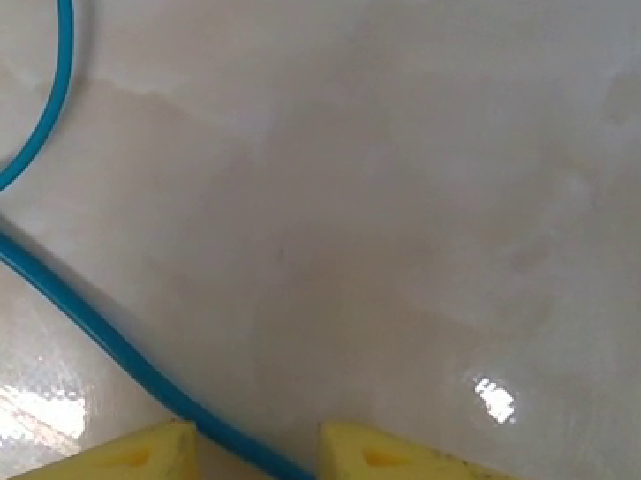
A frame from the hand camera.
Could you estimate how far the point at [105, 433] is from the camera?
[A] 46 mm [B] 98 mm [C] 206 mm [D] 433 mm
B
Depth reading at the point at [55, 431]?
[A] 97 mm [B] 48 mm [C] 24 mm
A
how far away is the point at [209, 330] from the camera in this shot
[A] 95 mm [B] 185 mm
A
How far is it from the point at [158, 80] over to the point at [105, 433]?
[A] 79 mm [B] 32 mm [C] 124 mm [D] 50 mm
D
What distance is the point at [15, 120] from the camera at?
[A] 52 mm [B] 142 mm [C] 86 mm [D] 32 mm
C
